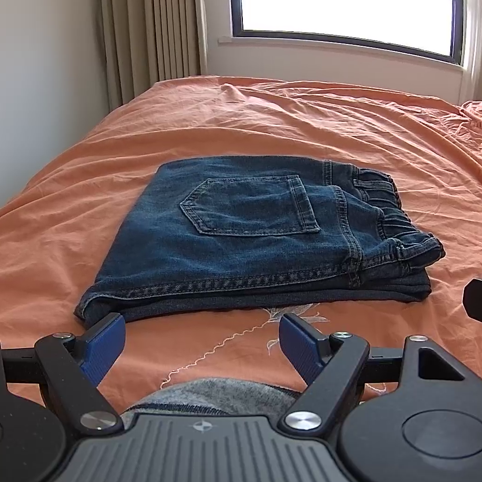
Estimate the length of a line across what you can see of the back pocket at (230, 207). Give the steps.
Actual span ≈ 13.1 cm
Edges: (182, 209), (310, 204)
Span in the image = √((310 − 182)² + (209 − 204)²) = 128 px
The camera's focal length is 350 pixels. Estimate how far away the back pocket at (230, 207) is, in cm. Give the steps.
Depth = focal length × actual span ÷ span in the image = 350 × 13.1 ÷ 128 = 35.8 cm
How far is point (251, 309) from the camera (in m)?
0.275
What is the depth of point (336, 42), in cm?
160.0
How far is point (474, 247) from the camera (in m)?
0.351
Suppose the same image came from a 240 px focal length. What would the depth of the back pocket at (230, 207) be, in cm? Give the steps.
Depth = focal length × actual span ÷ span in the image = 240 × 13.1 ÷ 128 = 24.6 cm
